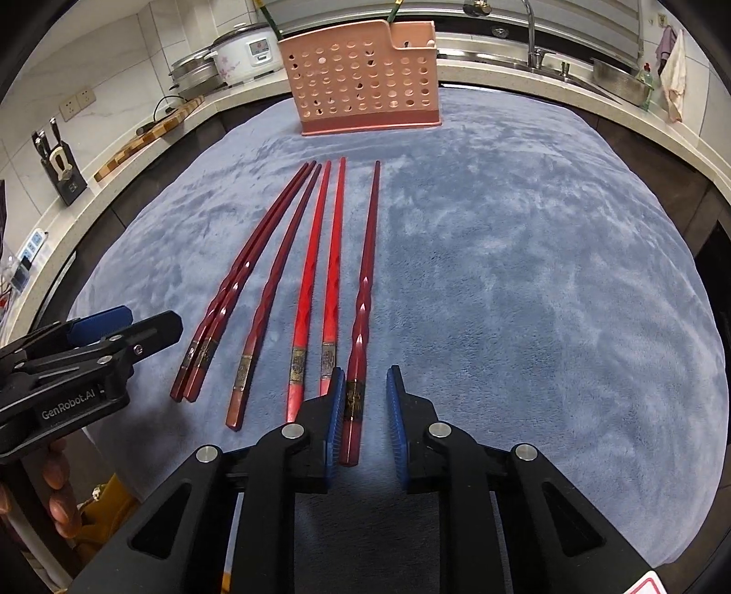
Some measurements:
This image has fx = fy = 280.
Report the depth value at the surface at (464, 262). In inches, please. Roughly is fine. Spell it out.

six inches

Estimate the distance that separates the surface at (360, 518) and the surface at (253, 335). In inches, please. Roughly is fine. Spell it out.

four inches

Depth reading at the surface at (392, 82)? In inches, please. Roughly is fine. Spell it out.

ten inches

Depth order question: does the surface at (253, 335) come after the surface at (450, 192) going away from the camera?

no

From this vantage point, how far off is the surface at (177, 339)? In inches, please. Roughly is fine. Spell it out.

five inches

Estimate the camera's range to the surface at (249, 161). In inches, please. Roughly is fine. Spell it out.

twelve inches

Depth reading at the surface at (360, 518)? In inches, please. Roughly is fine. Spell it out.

four inches

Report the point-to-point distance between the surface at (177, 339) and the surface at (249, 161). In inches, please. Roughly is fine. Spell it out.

ten inches

